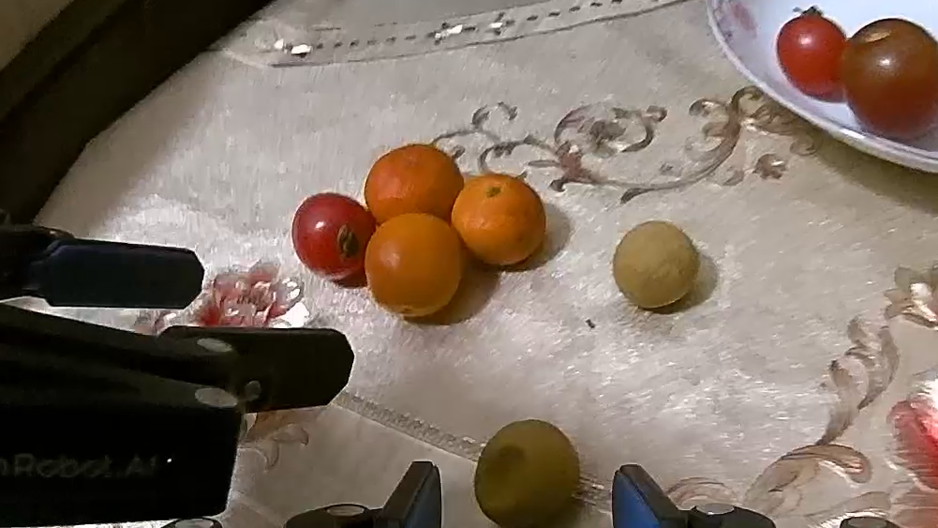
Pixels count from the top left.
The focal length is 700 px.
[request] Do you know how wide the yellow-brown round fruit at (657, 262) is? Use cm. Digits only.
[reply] 2.5
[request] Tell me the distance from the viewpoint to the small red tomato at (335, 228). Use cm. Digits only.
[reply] 22.5
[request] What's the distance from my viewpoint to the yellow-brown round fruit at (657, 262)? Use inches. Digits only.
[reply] 7.8
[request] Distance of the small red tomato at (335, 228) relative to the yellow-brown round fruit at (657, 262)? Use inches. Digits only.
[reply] 4.2
